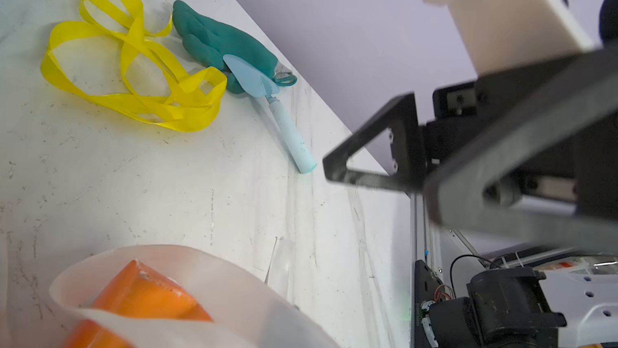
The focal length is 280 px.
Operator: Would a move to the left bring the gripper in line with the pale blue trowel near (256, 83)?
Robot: Yes
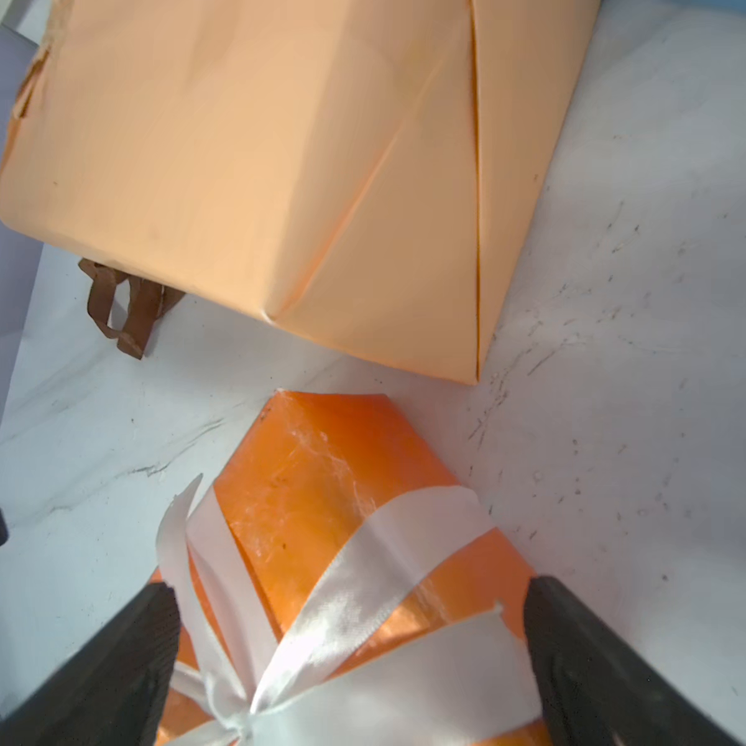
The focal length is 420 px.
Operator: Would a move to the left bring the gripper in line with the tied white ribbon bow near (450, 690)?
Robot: No
